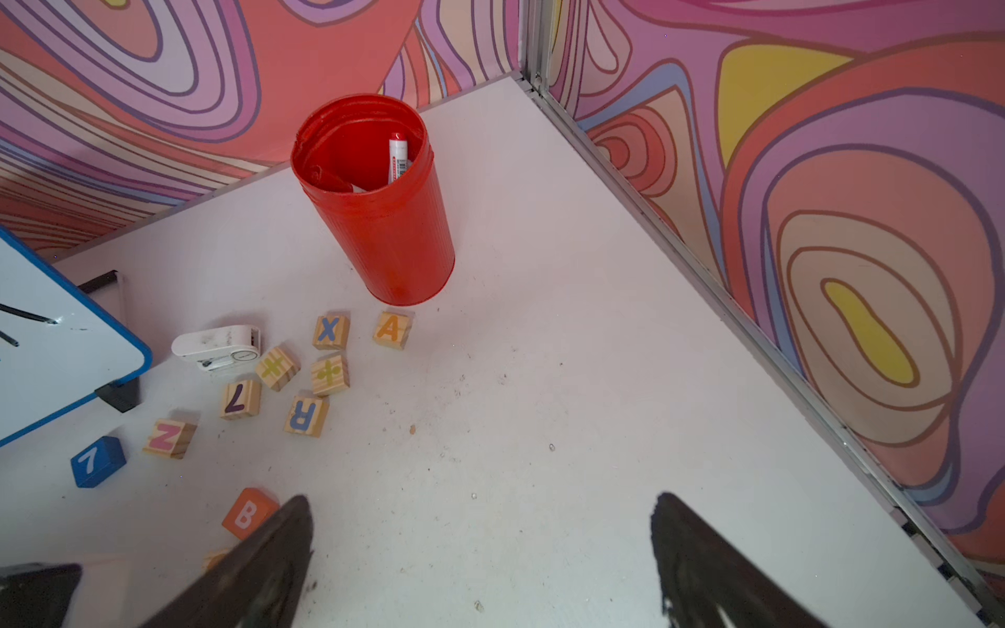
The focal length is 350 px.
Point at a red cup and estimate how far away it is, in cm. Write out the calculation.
Position in the image: (389, 223)
Edge pixels: (331, 231), (434, 165)
Size in the image = √((434 − 331)² + (231 − 165)²) = 122 px
True size ≈ 9.8 cm
Depth = focal length × true size ÷ size in the image = 350 × 9.8 ÷ 122 = 28.1 cm
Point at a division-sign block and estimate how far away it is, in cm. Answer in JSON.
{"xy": [169, 439], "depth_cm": 32.5}
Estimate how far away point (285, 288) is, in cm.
40.3
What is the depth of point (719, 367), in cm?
33.7
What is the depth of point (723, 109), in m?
0.33
